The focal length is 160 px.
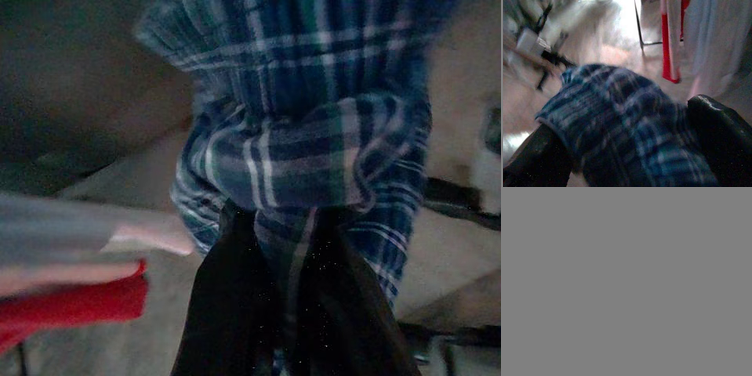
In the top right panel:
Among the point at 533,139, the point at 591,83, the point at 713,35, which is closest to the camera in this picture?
the point at 533,139

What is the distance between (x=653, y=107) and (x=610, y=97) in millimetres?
23

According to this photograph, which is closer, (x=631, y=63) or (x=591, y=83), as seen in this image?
(x=591, y=83)

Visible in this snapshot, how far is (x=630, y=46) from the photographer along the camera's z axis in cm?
124.5

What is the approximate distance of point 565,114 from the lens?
0.068 m

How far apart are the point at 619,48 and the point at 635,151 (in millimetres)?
1254

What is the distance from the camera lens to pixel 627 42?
4.205ft

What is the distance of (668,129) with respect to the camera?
0.250 ft

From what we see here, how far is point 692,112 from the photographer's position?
0.089 meters

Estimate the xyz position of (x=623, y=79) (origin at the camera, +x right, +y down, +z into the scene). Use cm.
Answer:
(-0.2, -0.7, 9.3)

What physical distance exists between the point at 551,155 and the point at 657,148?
0.043 metres

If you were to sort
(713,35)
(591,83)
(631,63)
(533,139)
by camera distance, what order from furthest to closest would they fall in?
(631,63)
(713,35)
(591,83)
(533,139)

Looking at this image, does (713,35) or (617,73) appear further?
(713,35)

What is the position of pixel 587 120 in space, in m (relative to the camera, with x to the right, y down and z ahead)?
(-0.018, 0.013, 0.070)

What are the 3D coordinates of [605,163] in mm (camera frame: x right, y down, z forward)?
(-9, 31, 68)

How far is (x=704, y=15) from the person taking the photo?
46.0 centimetres

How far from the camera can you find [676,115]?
8.5 cm

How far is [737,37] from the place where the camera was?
638 mm

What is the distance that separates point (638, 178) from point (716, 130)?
0.134 ft

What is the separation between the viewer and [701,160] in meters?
0.073

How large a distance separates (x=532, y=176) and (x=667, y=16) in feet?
1.651

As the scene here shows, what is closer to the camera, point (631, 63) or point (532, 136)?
point (532, 136)
